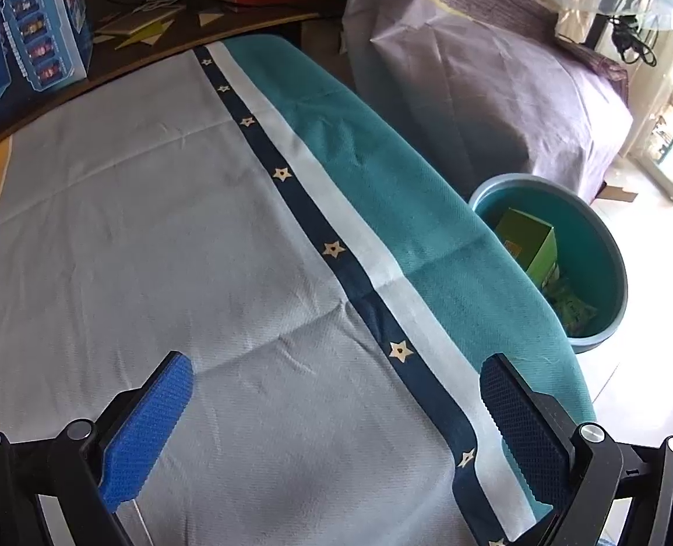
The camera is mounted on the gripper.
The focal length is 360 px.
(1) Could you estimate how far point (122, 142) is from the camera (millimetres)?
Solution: Around 325 mm.
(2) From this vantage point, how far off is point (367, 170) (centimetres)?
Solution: 31.2 cm from the camera.
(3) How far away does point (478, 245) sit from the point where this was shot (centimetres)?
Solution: Depth: 27.8 cm.
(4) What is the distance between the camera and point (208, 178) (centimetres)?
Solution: Close to 29.8 cm.
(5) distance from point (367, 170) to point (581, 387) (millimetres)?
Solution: They're about 265 mm apart.
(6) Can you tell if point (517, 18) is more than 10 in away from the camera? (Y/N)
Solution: Y
